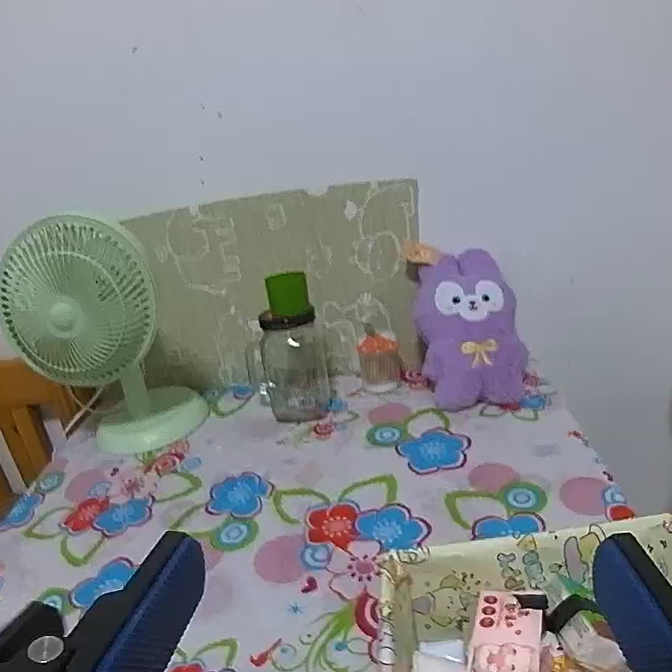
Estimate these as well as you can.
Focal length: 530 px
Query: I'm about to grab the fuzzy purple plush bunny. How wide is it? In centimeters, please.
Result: 12 centimeters wide.
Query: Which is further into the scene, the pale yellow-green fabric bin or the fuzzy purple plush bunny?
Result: My answer is the fuzzy purple plush bunny.
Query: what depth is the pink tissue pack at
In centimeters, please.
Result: Approximately 27 centimeters.
